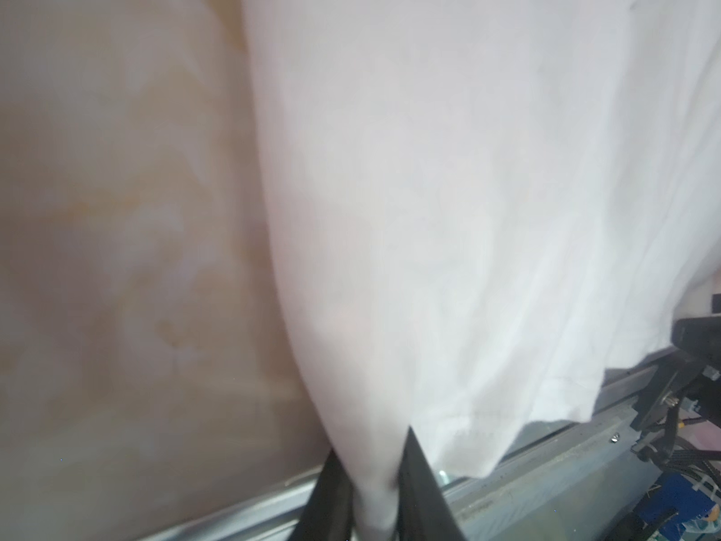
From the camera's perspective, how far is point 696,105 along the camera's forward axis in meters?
0.09

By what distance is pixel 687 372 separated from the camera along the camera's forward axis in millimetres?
226

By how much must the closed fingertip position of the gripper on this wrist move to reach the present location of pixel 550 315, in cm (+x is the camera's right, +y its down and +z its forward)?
(6.1, -3.7, 0.6)

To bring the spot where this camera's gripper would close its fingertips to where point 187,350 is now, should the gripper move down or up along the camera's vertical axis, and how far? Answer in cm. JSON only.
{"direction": "up", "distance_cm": 3.6}

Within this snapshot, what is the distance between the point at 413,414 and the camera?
0.09 metres

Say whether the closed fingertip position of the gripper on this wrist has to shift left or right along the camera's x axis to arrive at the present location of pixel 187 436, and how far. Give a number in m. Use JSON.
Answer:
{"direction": "left", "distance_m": 0.044}

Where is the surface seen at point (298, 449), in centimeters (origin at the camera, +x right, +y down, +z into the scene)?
(-1.8, 4.9, 9.0)

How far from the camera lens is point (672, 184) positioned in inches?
4.07

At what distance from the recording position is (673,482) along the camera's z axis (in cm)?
50.2

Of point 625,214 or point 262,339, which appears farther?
point 625,214

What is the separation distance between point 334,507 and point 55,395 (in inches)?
2.19

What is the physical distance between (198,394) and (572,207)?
107 mm

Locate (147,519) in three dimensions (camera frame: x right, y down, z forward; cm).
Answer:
(-5.2, 5.8, 7.8)

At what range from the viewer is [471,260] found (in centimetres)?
7.5

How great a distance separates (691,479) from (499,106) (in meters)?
0.76

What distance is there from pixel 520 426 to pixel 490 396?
0.03 m

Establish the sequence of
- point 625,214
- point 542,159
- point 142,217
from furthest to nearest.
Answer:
1. point 625,214
2. point 542,159
3. point 142,217

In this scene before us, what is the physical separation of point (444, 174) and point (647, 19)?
6.7cm

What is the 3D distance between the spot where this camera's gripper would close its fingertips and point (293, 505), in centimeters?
3.3

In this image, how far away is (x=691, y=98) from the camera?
0.09 m

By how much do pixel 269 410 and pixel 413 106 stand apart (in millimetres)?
73

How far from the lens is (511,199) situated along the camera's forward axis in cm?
7.3

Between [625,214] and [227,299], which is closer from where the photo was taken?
[227,299]

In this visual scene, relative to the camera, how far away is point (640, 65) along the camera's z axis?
7.4cm

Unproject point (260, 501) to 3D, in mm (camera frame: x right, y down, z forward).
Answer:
(-30, 64, 92)

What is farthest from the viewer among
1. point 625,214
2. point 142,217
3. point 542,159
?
point 625,214

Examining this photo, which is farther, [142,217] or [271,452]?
[271,452]
